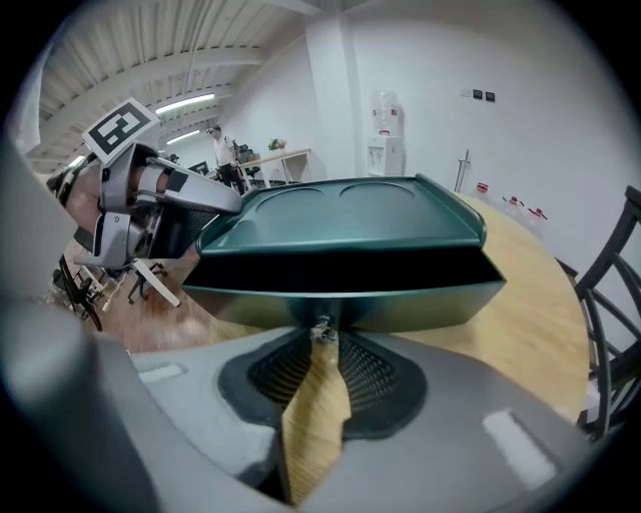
**Question:** What distance separates the spot at (x=346, y=215) from the camera?
**Answer:** 0.4 ft

**Question:** If I'm looking through this camera, how far away is the spot at (x=229, y=217)?
**Answer:** 0.5 ft

**Question:** Determine the distance from the spot at (x=383, y=169) to the spot at (x=401, y=140).
**Answer:** 1.3 ft

**Question:** Estimate how far from the lens the spot at (x=401, y=140) is.
**Answer:** 4.1 ft

**Question:** Given the spot at (x=315, y=225) and the spot at (x=383, y=169), return the one closer to the camera.
**Answer:** the spot at (x=315, y=225)

